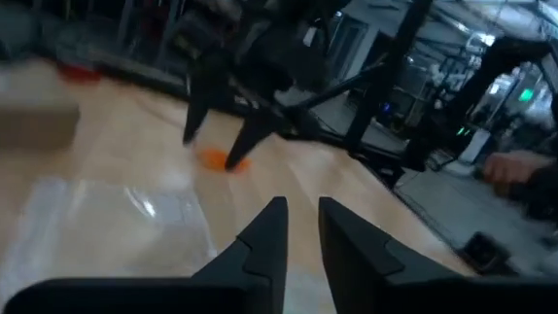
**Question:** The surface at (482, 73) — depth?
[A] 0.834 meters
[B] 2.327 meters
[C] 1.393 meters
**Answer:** A

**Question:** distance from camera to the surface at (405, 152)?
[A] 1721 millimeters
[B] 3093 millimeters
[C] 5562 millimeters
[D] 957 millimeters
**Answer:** D

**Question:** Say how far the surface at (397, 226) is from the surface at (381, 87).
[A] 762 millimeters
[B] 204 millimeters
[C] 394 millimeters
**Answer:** C

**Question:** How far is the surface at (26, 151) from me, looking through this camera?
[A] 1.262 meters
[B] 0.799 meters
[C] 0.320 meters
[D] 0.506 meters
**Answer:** C

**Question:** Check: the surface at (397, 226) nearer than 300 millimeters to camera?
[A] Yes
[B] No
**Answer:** B

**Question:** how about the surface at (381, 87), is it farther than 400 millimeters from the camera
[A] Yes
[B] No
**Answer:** A

